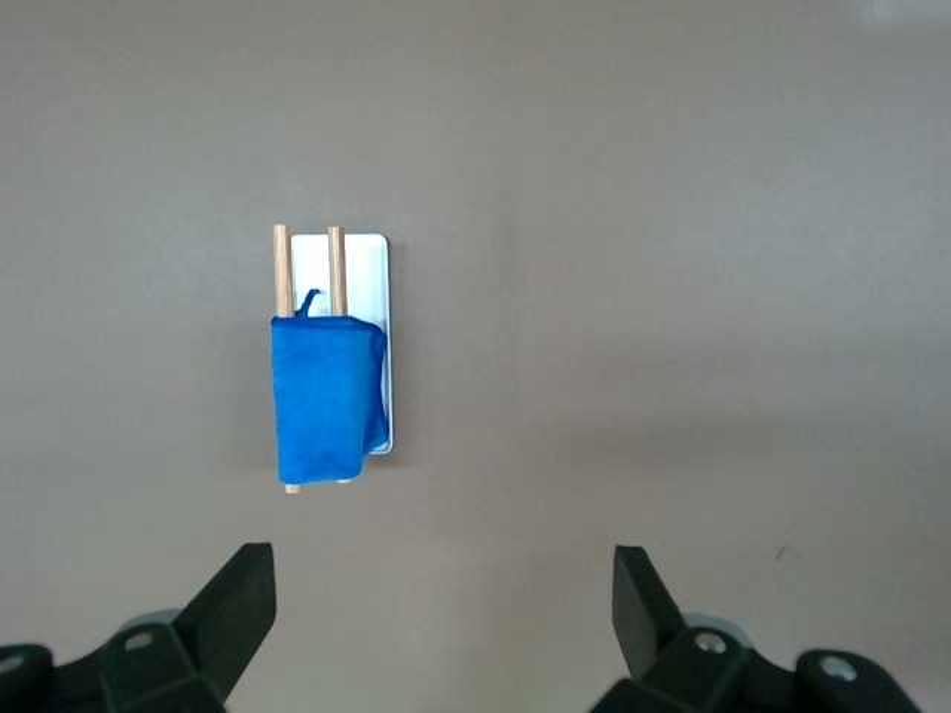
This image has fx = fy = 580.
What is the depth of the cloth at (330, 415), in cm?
54.1
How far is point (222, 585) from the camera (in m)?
0.126
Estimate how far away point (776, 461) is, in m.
0.649
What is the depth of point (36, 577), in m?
0.667
